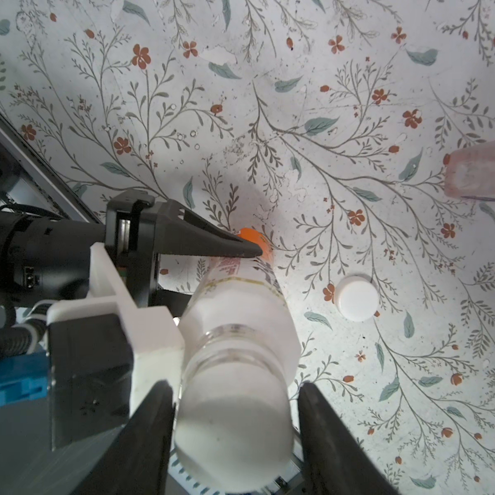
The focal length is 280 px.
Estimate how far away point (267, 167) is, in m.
0.26
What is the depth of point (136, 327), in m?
0.11
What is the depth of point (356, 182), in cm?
26.2
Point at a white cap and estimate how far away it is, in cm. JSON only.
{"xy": [354, 293], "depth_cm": 26.4}
